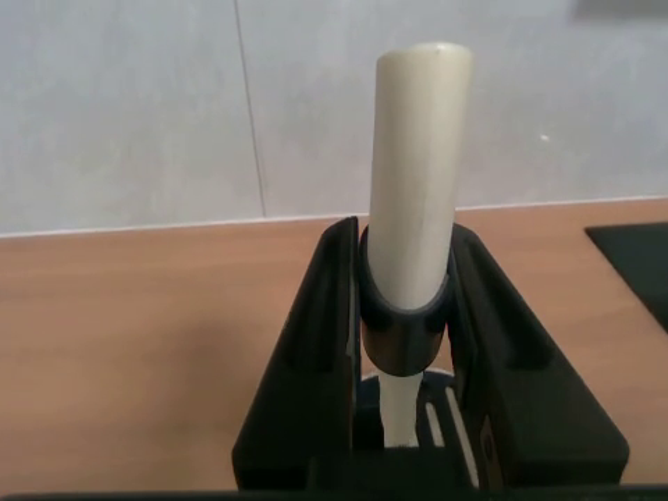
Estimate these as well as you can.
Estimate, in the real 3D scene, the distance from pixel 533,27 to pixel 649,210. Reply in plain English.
As the crow flies, pixel 533,27 to pixel 649,210 is 418 millimetres.

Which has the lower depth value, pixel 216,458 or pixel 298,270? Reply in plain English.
Between pixel 216,458 and pixel 298,270, the one that comes first in depth is pixel 216,458.

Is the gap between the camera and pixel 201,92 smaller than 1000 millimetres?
yes

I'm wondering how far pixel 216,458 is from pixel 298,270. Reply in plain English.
distance from pixel 298,270 to pixel 216,458 is roughly 281 millimetres

